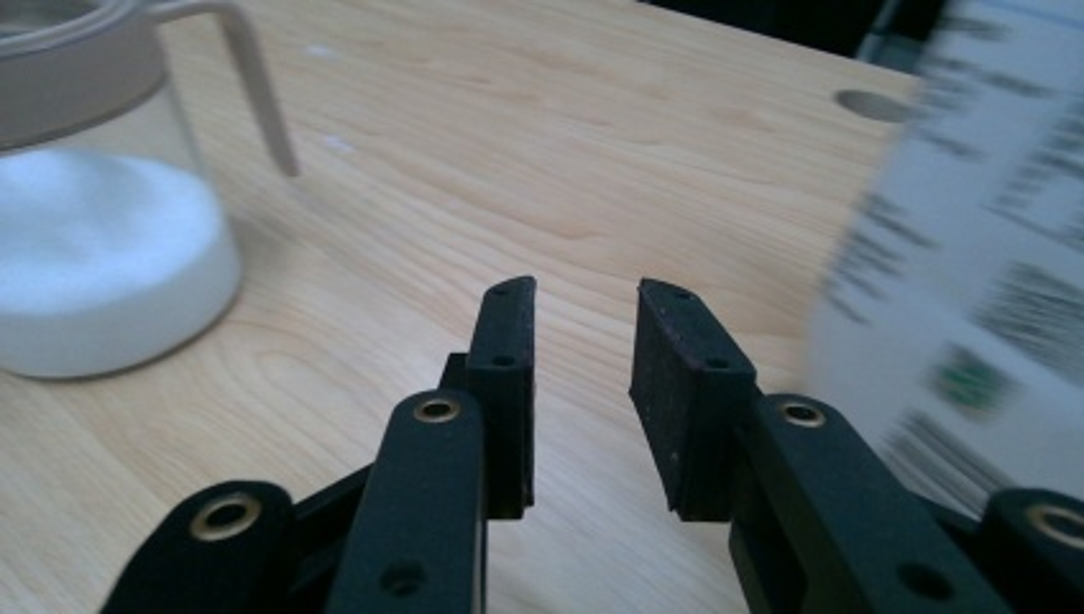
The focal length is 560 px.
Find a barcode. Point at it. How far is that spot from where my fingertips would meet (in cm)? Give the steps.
Where the fingertips would meet: at (585, 339), depth ≈ 11.2 cm
Barcode: at (1034, 313), depth ≈ 10.2 cm
Forward = object depth − fingertip depth = 10.2 − 11.2 = -1.0 cm
Right of the fingertips ≈ 8.2 cm
Down from the fingertips ≈ -0.5 cm
Straight-line distance = √(forward² + right² + down²) = √((-1.0)² + 8.2² + (-0.5)²) = 8.3 cm
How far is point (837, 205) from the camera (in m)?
0.27
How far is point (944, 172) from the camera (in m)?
0.11
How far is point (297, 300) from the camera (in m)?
0.20
